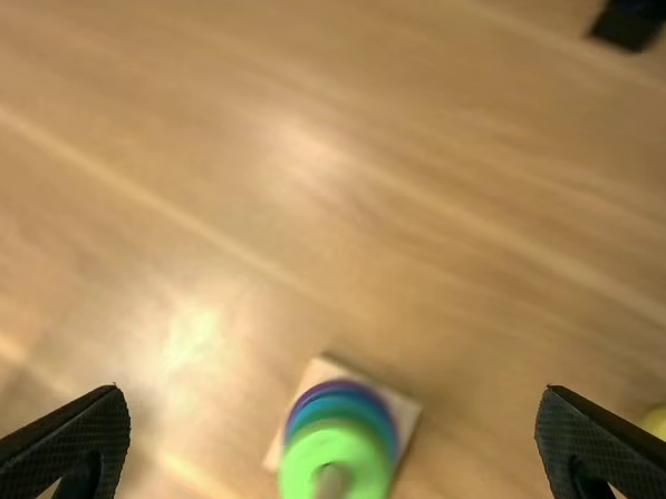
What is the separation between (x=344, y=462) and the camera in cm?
20.3

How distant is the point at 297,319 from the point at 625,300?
0.246 meters

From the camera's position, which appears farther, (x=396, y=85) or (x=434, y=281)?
(x=396, y=85)

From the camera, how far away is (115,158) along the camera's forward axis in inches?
14.59

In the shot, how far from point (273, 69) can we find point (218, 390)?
10.67 inches

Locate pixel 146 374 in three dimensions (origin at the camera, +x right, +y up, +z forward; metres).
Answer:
(-0.145, -0.098, 0.334)

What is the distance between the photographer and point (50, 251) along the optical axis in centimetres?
35.9

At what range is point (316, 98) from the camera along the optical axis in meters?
0.367

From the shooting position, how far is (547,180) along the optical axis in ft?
1.118

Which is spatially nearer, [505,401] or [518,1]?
[505,401]

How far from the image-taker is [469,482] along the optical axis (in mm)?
304

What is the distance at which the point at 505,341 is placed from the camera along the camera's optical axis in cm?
32.1

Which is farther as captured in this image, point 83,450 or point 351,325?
point 351,325

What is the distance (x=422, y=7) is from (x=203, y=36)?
0.641 feet

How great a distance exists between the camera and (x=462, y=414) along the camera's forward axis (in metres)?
0.313

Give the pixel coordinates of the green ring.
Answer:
(315, 457)

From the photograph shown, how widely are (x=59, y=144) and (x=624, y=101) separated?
47.8 cm

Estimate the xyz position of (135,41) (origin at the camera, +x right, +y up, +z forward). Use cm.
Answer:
(-18.0, 19.0, 39.0)
